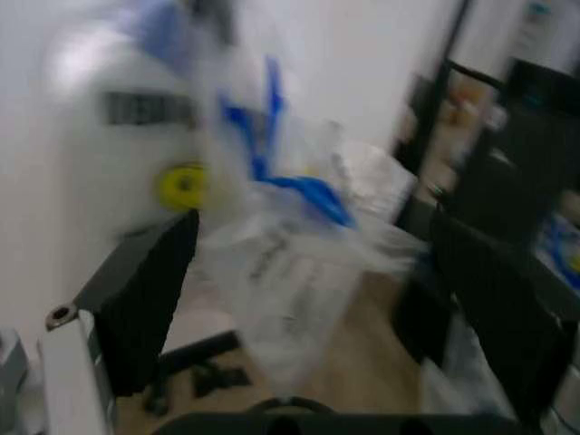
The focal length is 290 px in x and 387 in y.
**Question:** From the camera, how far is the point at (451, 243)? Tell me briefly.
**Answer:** Estimated at 11.0 cm.

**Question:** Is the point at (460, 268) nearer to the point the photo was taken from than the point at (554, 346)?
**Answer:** No.

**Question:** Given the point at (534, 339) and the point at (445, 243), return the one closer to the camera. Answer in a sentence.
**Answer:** That would be the point at (534, 339).

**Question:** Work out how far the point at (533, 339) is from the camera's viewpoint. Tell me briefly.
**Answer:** About 7.6 cm from the camera.

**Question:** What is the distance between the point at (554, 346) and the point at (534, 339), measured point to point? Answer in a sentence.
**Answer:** It comes to 0.5 cm.

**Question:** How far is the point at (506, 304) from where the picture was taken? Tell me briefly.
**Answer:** 8.5 cm from the camera.

